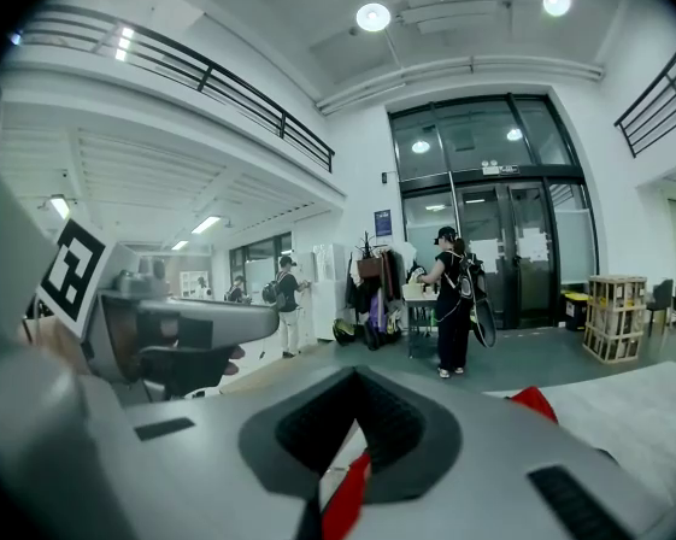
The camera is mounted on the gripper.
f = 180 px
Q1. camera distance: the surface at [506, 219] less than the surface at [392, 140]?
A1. Yes

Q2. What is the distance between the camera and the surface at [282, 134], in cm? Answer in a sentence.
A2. The camera is separated from the surface at [282, 134] by 231 cm.

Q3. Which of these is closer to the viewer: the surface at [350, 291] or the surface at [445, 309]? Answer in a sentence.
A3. Checking the surface at [350, 291] against the surface at [445, 309], the one with less depth is the surface at [445, 309].

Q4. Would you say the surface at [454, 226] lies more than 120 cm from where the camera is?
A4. Yes

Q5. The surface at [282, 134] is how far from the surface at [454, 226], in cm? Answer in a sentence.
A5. The segment joining the surface at [454, 226] and the surface at [282, 134] has a length of 303 cm.

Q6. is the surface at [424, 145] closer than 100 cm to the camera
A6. No

